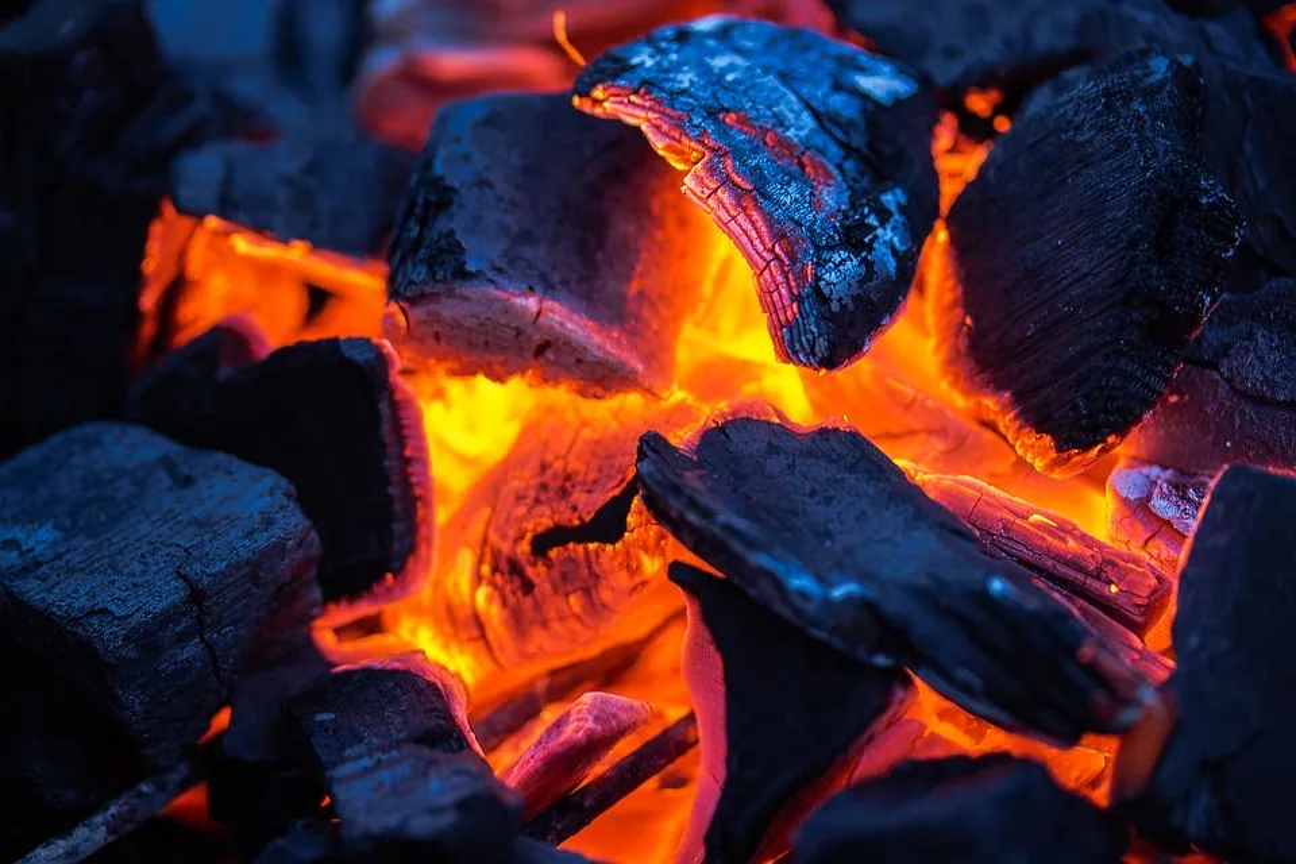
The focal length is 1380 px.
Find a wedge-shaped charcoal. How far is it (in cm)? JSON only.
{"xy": [882, 571], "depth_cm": 20.7}
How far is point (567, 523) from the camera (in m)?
0.264
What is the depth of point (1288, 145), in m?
0.272
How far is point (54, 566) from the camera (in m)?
0.241
